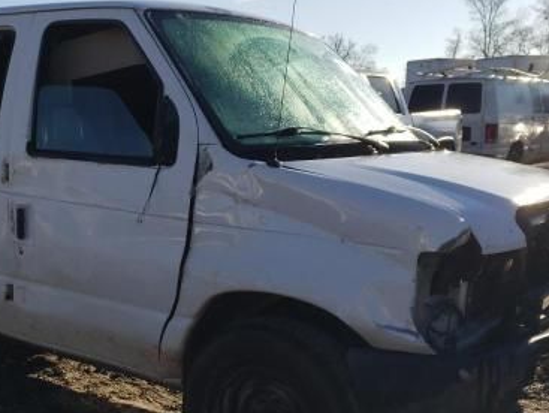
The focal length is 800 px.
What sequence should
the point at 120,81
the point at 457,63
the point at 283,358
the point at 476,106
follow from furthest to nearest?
the point at 457,63, the point at 476,106, the point at 120,81, the point at 283,358

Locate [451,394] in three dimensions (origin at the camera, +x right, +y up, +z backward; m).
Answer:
(0.63, -0.68, -2.93)

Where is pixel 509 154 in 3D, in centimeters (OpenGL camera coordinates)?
(430, 94, -1543)

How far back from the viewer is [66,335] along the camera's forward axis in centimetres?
384

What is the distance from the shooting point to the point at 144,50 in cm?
361

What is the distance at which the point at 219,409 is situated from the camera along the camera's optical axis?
3.40 m

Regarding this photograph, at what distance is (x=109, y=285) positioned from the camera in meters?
3.63

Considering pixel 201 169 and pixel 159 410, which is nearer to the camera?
pixel 201 169

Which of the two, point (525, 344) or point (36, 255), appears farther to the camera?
point (36, 255)

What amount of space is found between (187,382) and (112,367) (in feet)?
1.67

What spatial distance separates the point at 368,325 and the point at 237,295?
62cm

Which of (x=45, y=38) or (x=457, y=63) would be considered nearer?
(x=45, y=38)

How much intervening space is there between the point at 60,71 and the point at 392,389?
222 centimetres

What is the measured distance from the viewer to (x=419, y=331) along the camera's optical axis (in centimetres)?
295

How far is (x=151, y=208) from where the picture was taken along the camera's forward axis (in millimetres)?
3479

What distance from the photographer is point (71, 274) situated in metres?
3.74

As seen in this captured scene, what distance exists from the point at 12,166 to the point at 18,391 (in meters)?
1.63

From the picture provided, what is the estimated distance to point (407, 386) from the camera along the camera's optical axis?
9.60ft

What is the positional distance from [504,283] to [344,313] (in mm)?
759

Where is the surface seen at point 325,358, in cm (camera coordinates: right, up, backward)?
(19, -58, -310)

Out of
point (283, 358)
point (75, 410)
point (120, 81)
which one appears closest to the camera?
point (283, 358)

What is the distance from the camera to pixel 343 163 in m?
3.48

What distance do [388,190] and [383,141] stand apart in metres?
0.99
